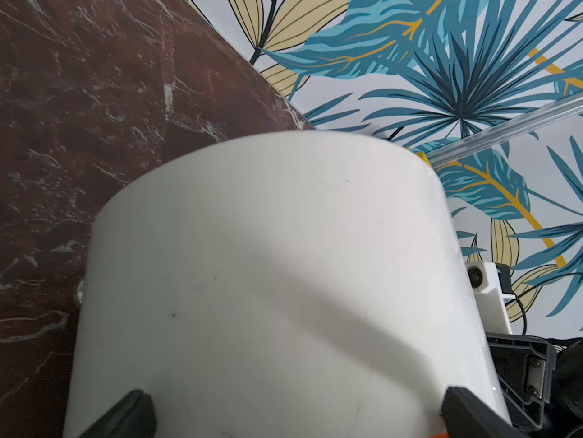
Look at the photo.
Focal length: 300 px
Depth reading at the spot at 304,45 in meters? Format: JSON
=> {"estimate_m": 0.538}
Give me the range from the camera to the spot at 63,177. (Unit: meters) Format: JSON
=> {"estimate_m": 0.245}
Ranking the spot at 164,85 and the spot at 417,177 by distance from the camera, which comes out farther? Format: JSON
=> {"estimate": "spot at 164,85"}
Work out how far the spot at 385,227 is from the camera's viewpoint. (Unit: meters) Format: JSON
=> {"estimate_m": 0.109}
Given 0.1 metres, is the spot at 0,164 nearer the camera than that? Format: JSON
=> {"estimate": false}
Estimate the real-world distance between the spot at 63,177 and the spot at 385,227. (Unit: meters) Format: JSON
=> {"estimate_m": 0.257}
